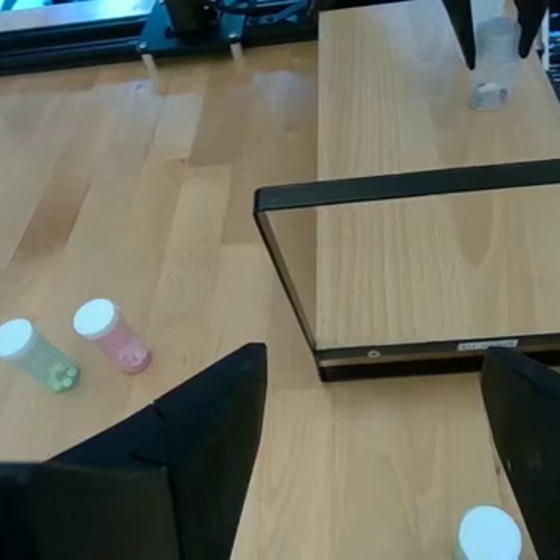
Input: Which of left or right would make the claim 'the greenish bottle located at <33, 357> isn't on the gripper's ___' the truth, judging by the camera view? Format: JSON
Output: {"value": "right"}
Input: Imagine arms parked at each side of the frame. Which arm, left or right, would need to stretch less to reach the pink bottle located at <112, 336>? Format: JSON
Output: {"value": "left"}
